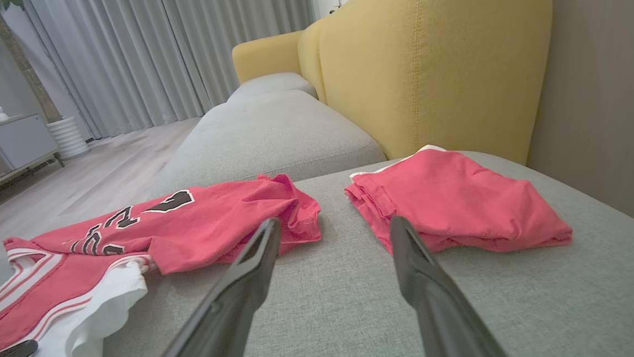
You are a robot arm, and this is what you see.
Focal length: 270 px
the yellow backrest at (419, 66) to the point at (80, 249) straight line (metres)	0.564
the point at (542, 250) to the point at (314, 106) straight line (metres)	0.885
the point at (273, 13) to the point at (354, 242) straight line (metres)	3.510
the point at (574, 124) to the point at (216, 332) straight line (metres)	0.704
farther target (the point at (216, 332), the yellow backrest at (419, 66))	yellow backrest at (419, 66)
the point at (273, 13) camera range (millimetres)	3181
